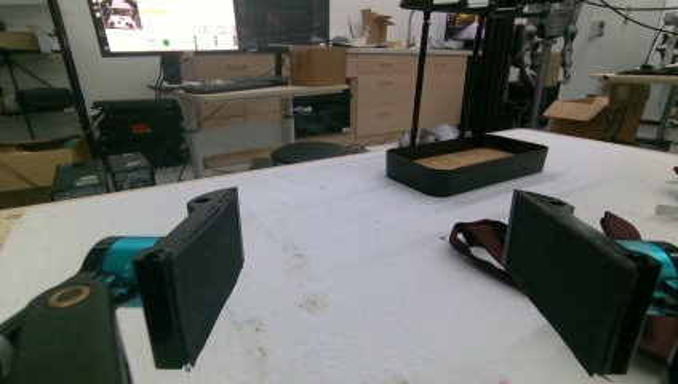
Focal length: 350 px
Operator: Is it the spot at <299, 157> or the spot at <411, 244> that's farther from the camera?
Robot: The spot at <299, 157>.
Operator: Judging from the image, how far is the spot at <440, 348> from the spot at <376, 31>? Report lengths in metres.
Robot: 3.10m.
Operator: distance camera the spot at <376, 31>
Report lengths in metres.
Robot: 2.92m.
Operator: For the spot at <69, 146> and the spot at <440, 348>, which is farther from the camera?
Robot: The spot at <69, 146>.
Operator: Can you tell how far the spot at <335, 74> is from the camera? Report lengths in metres.
Robot: 1.75m.
